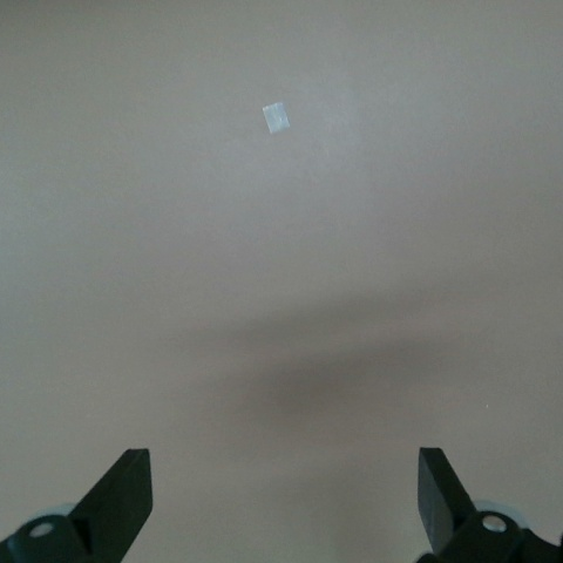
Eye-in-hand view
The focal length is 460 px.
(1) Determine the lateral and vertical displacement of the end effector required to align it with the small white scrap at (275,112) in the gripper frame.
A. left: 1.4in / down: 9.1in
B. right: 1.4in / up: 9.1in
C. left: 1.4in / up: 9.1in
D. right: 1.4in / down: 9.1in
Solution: C. left: 1.4in / up: 9.1in
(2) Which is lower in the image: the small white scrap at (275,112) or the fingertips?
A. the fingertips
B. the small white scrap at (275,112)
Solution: A. the fingertips
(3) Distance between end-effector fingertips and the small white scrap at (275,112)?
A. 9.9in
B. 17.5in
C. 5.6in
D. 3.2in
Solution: B. 17.5in
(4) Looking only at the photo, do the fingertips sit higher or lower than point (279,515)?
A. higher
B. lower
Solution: A. higher
